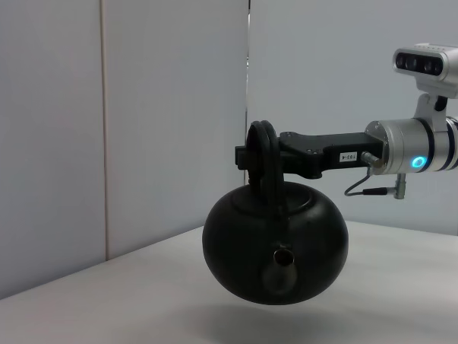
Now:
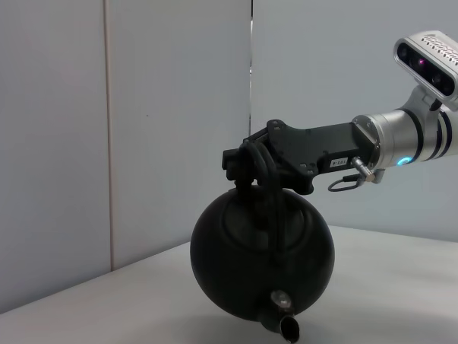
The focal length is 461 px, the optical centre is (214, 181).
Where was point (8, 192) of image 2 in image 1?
[4, 181]
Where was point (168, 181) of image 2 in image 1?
[164, 173]
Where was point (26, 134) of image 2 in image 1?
[23, 123]
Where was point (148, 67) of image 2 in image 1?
[145, 59]
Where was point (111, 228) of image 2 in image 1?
[106, 218]
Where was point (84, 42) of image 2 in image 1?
[81, 32]
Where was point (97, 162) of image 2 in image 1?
[93, 152]
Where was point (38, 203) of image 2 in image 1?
[34, 192]
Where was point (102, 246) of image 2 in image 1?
[97, 236]
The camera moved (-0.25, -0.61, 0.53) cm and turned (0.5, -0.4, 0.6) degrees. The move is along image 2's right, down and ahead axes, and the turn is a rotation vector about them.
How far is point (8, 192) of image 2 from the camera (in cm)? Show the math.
In image 1: (4, 181)
Lens distortion: small
With the camera's turn undone = (4, 181) rotated by (-0.5, 0.4, -0.6) degrees = (8, 187)
Disparity in y = 187 - 192 = -5 px, too small to triangulate
Depth by eye ≈ 49.3 cm
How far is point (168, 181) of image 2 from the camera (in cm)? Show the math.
In image 1: (164, 173)
Lens distortion: small
With the camera's turn undone = (164, 173) rotated by (-0.5, 0.4, -0.6) degrees = (167, 178)
Disparity in y = 178 - 181 = -3 px, too small to triangulate
Depth by eye ≈ 72.6 cm
